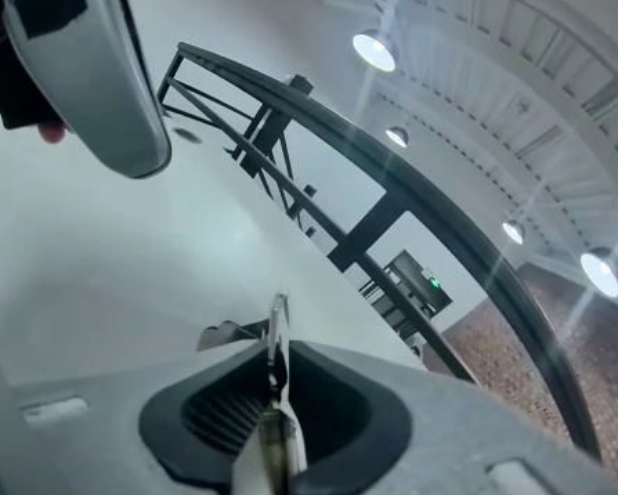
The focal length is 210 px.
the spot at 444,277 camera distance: 207 inches
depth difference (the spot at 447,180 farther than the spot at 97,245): 185 inches
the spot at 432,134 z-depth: 188 inches
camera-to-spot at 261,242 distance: 12 inches
